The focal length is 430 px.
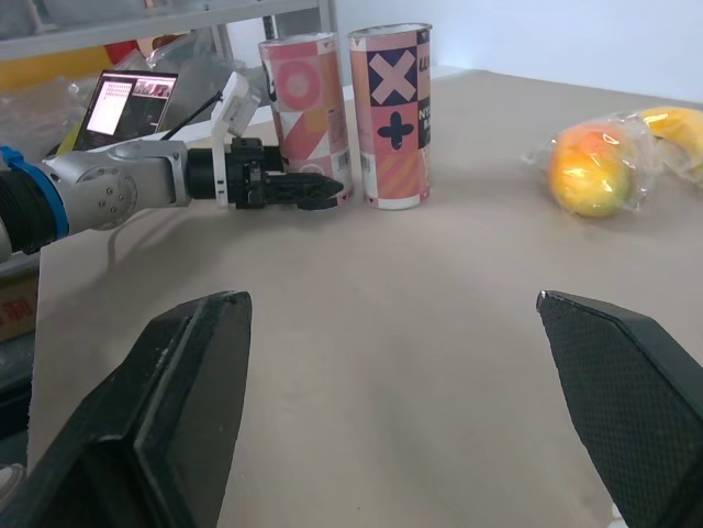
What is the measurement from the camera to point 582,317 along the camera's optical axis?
0.085m

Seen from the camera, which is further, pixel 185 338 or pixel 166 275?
pixel 166 275

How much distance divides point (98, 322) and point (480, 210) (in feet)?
0.995

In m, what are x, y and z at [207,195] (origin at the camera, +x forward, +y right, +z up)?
(0.390, -0.133, 0.063)

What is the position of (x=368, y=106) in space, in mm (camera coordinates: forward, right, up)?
(351, 12, 130)

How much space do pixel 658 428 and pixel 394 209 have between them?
0.325 m

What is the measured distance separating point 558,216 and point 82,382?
35.2 centimetres

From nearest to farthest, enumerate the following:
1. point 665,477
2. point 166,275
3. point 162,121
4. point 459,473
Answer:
1. point 665,477
2. point 459,473
3. point 166,275
4. point 162,121

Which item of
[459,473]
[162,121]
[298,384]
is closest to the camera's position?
[459,473]

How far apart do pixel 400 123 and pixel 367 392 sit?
0.751 ft

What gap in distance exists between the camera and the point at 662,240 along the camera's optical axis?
0.983 feet

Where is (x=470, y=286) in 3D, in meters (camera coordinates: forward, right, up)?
(0.282, 0.076, -0.014)

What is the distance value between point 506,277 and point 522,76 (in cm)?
56.6

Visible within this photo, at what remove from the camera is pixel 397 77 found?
33.8 centimetres

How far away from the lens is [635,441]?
0.226 feet

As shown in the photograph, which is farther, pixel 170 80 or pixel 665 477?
pixel 170 80

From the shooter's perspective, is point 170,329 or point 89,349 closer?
point 170,329

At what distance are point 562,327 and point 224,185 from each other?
333 millimetres

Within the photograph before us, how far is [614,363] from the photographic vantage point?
74 mm

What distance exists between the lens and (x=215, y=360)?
72 mm

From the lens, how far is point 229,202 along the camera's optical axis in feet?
1.262

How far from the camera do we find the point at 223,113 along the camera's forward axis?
0.356 meters

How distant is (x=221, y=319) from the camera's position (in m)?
0.077
